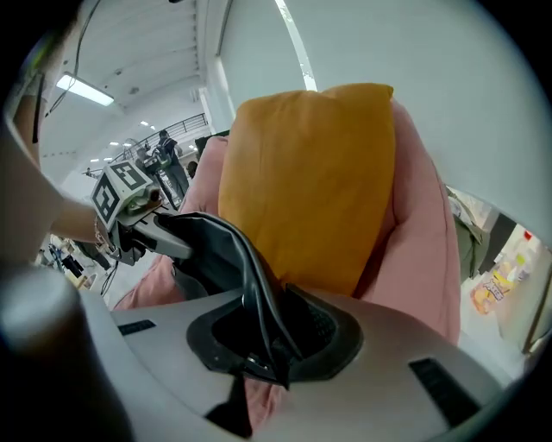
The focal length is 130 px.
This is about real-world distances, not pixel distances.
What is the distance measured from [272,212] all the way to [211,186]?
0.27 metres

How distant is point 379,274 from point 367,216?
0.09 metres

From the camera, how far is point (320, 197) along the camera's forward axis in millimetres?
170

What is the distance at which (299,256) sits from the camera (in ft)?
0.63

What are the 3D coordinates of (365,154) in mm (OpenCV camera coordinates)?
(115, -85, 142)

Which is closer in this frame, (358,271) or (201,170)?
(358,271)

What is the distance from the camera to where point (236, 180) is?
24.7 centimetres

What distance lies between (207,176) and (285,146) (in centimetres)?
30.0

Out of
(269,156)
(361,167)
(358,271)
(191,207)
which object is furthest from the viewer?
(191,207)

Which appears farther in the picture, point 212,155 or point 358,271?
point 212,155

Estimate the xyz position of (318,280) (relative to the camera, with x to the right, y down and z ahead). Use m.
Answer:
(0.063, 0.091, 0.184)

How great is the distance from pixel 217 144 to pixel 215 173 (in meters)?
0.13

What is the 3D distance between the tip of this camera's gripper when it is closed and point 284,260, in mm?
102

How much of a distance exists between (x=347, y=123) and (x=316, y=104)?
0.06 m

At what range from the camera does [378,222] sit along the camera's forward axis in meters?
0.16

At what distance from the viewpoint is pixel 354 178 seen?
151mm

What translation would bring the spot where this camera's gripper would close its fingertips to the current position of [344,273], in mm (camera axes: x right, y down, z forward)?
(106, 25, 66)

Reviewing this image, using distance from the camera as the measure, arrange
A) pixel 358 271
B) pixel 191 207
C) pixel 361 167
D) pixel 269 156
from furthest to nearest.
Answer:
pixel 191 207 → pixel 269 156 → pixel 358 271 → pixel 361 167

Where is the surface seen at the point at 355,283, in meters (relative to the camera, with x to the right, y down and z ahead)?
(0.121, 0.098, 0.173)

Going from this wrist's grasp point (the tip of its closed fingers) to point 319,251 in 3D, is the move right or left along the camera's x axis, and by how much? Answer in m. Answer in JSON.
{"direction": "right", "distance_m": 0.067}

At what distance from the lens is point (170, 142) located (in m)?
1.73

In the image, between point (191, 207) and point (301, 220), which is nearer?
point (301, 220)

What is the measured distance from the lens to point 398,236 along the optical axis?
150 millimetres

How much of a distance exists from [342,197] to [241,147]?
20.8 centimetres

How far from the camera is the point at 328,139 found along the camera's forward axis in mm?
154

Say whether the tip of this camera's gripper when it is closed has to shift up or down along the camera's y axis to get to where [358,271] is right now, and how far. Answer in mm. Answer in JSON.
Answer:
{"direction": "down", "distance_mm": 24}

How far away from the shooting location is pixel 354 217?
158 millimetres
